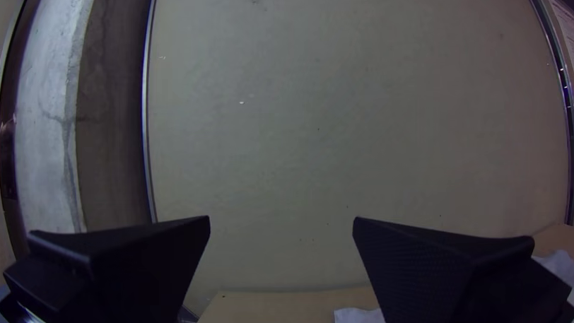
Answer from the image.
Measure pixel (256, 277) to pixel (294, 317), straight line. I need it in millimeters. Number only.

190

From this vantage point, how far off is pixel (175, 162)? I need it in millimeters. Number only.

567

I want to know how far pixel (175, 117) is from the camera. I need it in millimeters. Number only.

563

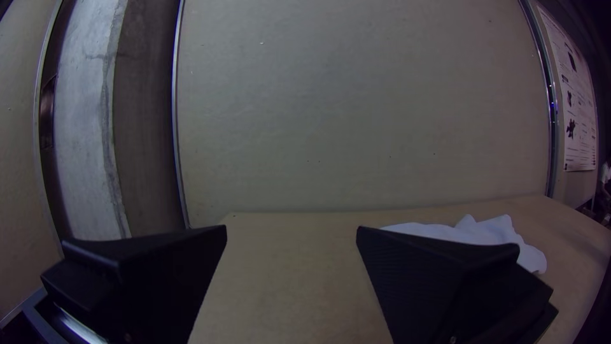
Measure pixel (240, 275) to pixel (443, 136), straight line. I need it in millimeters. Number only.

602

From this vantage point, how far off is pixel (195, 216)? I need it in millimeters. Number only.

630

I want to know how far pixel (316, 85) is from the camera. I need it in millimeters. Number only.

525

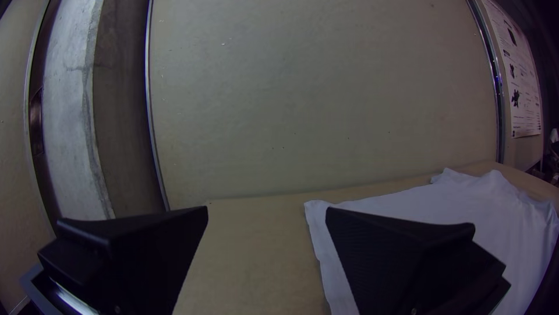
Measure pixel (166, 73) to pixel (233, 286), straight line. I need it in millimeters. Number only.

609

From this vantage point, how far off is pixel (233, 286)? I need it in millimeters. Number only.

222

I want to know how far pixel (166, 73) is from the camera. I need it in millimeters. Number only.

540

